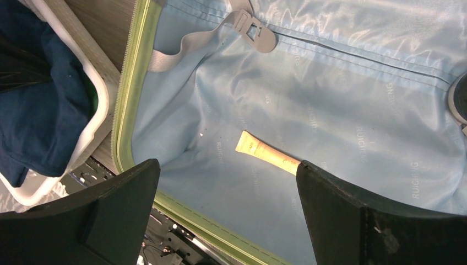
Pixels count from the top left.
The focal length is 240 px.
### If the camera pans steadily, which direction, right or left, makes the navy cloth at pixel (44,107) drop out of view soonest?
Right.

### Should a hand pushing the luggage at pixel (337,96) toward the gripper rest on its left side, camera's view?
No.

